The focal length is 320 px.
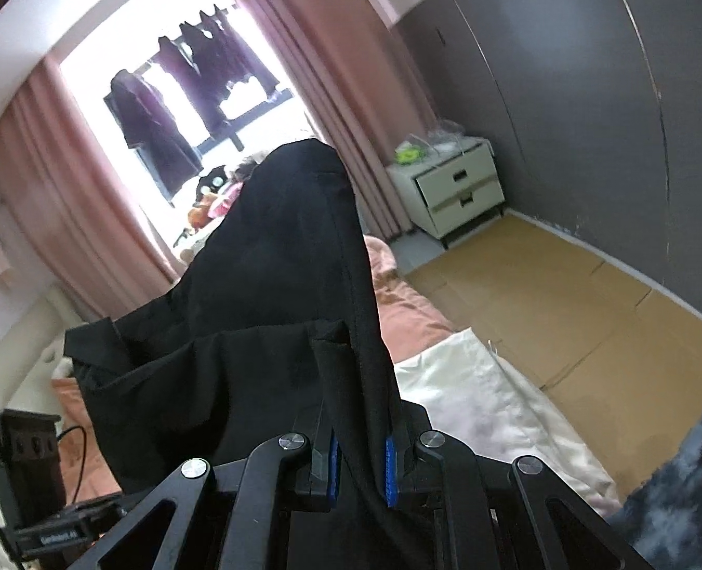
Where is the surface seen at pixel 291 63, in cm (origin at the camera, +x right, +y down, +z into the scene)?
(-30.0, -110.2, 129.5)

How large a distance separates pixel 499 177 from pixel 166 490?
65.72 inches

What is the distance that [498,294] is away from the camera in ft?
3.640

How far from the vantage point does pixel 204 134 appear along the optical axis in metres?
2.030

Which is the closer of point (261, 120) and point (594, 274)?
point (594, 274)

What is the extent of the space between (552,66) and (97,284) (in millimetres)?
2511

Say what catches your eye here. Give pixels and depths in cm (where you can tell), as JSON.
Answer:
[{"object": "black box", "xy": [25, 464]}, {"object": "white nightstand", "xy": [448, 188], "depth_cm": 135.2}, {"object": "black garment", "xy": [269, 303]}]

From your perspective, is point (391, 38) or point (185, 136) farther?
point (185, 136)

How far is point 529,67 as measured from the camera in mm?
791

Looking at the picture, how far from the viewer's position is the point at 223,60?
1.523 meters

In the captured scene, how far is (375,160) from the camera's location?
159.0cm

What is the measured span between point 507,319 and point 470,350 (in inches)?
28.50

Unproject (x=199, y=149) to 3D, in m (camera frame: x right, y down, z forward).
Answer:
(-1.157, -1.040, 2.096)

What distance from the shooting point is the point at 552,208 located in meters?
1.145

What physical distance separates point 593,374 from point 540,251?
638 mm

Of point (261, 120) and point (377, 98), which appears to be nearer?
point (377, 98)

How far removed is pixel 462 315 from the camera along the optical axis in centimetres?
113.2

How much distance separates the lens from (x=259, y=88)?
1.677 meters
